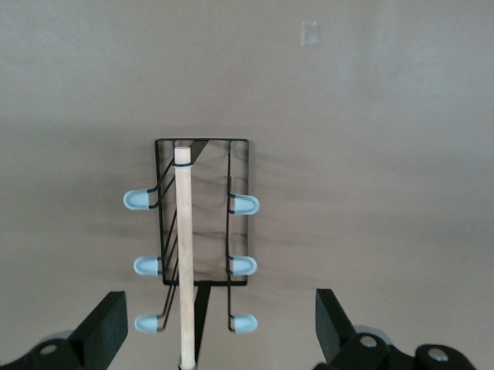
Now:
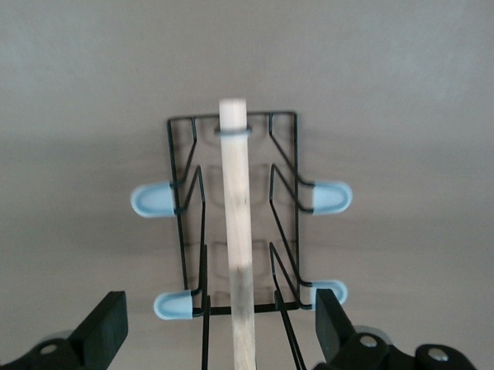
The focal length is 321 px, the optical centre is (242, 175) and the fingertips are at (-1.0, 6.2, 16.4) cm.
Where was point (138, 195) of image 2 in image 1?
[127, 195]
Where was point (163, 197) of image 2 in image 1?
[143, 198]
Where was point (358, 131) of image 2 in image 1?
[295, 156]
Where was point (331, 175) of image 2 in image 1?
[274, 187]
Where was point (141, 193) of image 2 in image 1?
[129, 194]
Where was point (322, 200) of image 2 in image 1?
[240, 206]
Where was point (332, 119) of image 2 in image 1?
[276, 146]
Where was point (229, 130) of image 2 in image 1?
[179, 163]
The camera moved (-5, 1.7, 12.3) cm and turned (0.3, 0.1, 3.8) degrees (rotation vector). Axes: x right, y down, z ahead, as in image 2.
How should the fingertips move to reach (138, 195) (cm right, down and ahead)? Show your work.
Match in image 1: (127, 195)
Lens distortion: small
Without the rotation = (127, 195) rotated by (-0.3, -0.1, -3.8) degrees = (128, 204)
Disparity in x = 128 - 138 = -10 px
Pixels from centre = 128 - 242 = -114 px
Depth = (focal length × move right - pixels from centre × move ahead) / disparity = (321 × (-5) - (-114) × 12.3) / (-10) = (-1605 - (-1402.2)) / (-10) = -202.8 / (-10) = 20.3 cm
Right of the camera = (x - centre x) × depth / focal length = (138 - 242) × 20.3 / 321 = -6.6 cm
Down from the camera = (y - centre y) × depth / focal length = (195 - 175) × 20.3 / 321 = 1.3 cm
Offset = (right, down, depth) - fingertips = (-6.6, 1.3, 20.3) - (-1.0, 6.2, 16.4) = (-5.6, -4.9, 3.9) cm
Between the fingers? no
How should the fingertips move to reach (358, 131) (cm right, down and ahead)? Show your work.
Match in image 1: (295, 156)
Lens distortion: small
Without the rotation = (295, 156) rotated by (-0.3, -0.1, -3.8) degrees = (293, 154)
Disparity in x = 293 - 358 = -65 px
Pixels from centre = 293 - 242 = 51 px
Depth = (focal length × move right - pixels from centre × move ahead) / disparity = (321 × (-5) - 51 × 12.3) / (-65) = (-1605 - 627.3) / (-65) = -2232.3 / (-65) = 34.3 cm
Right of the camera = (x - centre x) × depth / focal length = (358 - 242) × 34.3 / 321 = 12.4 cm
Down from the camera = (y - centre y) × depth / focal length = (131 - 175) × 34.3 / 321 = -4.7 cm
Offset = (right, down, depth) - fingertips = (12.4, -4.7, 34.3) - (-1.0, 6.2, 16.4) = (13.4, -10.9, 17.9) cm
Between the fingers? no
